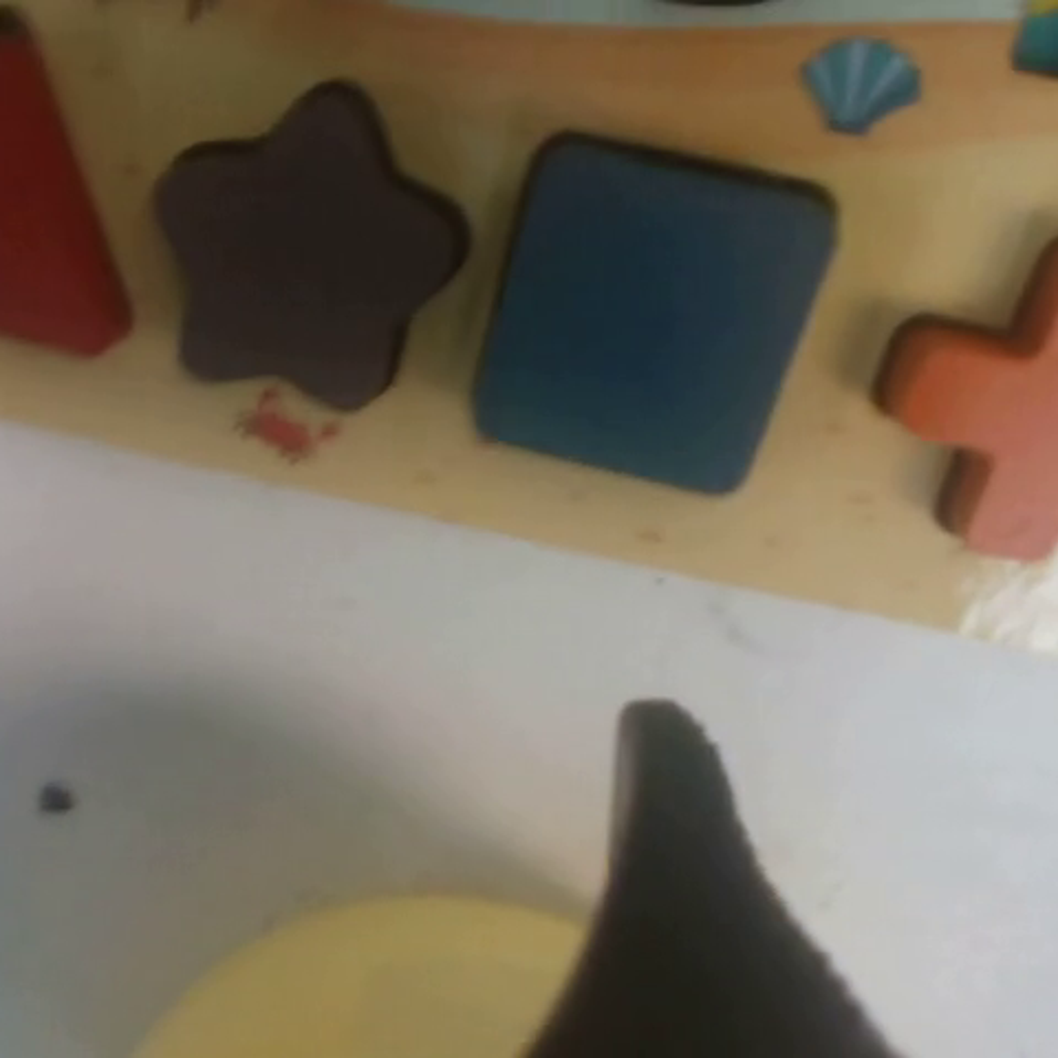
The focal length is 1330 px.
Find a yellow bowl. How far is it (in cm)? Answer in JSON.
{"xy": [364, 979], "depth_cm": 19.4}
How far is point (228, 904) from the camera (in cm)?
19.9
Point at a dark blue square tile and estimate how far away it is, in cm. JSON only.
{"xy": [649, 309], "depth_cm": 14.9}
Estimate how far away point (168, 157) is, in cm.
15.5
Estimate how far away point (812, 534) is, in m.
0.164
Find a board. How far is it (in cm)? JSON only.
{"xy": [649, 532], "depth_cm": 16.7}
